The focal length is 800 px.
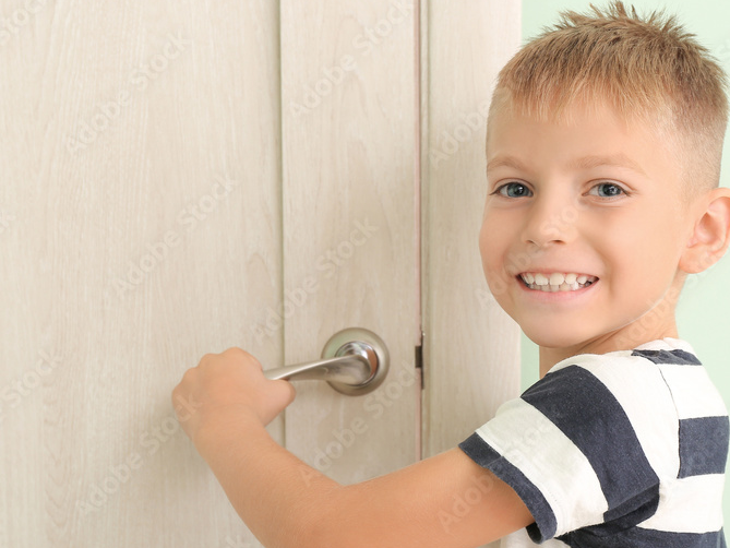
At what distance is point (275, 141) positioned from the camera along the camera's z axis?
86 centimetres

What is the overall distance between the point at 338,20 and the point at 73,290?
39cm

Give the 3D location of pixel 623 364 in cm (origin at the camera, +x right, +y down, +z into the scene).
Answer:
(21, 7, 64)

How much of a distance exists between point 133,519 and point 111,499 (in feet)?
0.10

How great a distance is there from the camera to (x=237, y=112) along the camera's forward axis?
0.85 meters

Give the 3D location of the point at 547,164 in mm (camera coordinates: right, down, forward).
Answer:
(160, -96, 694)

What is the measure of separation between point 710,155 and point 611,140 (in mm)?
138

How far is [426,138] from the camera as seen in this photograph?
83 centimetres

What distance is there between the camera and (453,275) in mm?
839

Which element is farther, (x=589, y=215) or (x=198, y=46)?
(x=198, y=46)

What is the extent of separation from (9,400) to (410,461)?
0.42 metres

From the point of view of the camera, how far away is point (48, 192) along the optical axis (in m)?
0.84

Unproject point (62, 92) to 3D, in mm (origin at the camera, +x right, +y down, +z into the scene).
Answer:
(-306, -185, 835)

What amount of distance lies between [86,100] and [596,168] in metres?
0.52

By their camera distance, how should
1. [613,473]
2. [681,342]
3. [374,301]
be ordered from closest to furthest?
[613,473]
[681,342]
[374,301]

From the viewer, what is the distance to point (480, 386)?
84 centimetres

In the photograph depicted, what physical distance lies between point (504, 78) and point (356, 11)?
0.60 feet

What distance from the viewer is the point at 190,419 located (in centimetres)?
80

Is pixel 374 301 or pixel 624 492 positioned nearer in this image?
pixel 624 492

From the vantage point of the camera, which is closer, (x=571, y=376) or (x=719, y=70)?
(x=571, y=376)

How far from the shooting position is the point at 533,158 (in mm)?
701

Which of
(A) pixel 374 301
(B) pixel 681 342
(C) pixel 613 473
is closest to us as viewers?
(C) pixel 613 473

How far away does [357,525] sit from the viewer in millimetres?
629
